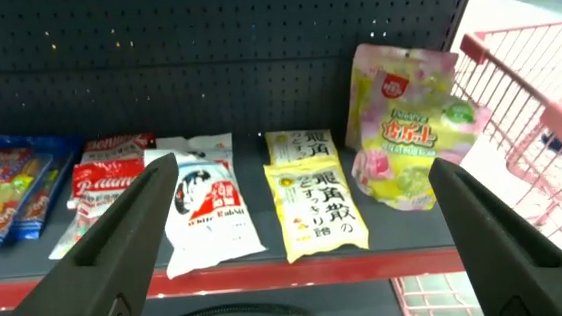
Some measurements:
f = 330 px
[INFO] the snack bags grasp width: 11 cm.
[INFO] the snack bags depth from viewpoint: 48 cm.
